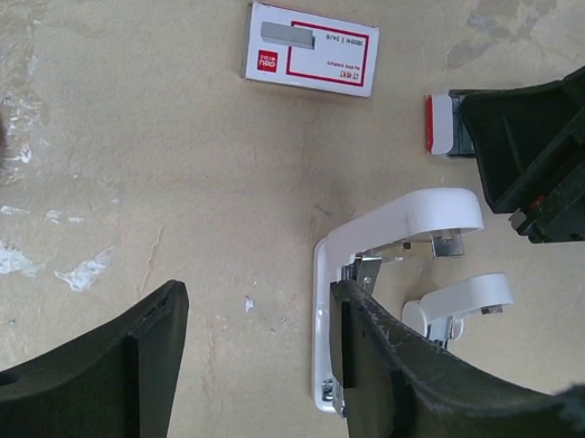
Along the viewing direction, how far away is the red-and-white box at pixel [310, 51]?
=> 24.4cm
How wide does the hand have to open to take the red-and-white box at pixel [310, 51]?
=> 3.6cm
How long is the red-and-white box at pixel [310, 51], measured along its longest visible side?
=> 6.7cm
